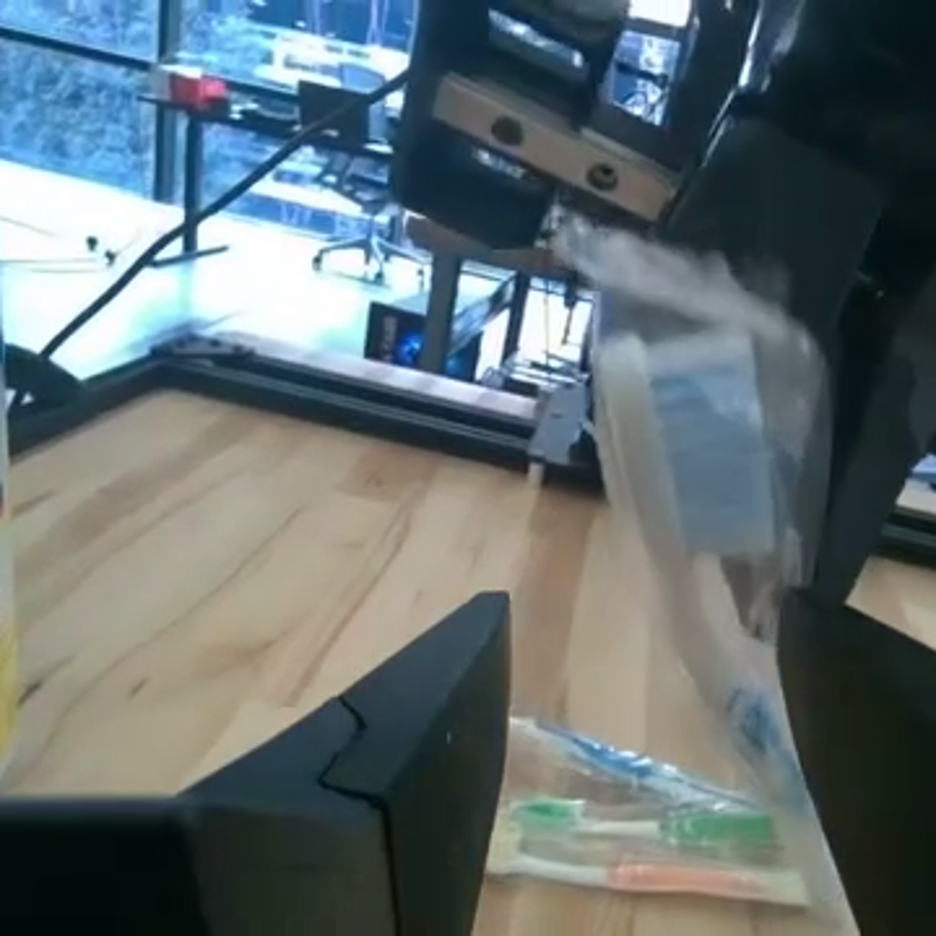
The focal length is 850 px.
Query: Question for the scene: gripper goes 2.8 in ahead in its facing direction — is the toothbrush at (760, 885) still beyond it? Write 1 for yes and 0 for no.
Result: 1
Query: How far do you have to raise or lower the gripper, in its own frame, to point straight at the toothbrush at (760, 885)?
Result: It's 8.2 in down.
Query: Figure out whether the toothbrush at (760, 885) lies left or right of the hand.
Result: Hmm, right.
